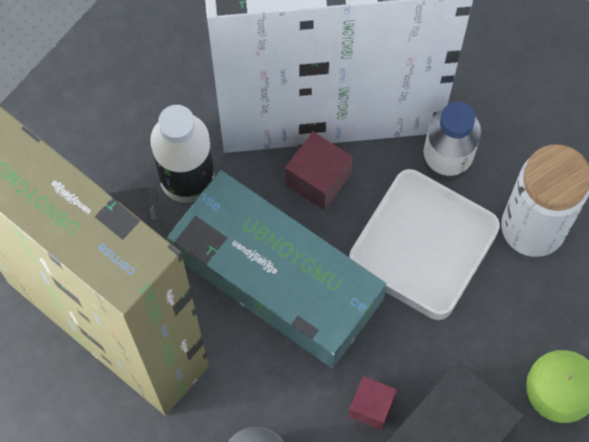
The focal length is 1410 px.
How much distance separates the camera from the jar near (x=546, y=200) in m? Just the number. 1.16
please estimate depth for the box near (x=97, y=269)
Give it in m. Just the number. 0.95
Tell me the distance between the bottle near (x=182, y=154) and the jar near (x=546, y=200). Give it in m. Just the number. 0.31
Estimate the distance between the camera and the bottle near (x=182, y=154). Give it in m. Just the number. 1.21
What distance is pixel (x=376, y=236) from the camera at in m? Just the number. 1.29
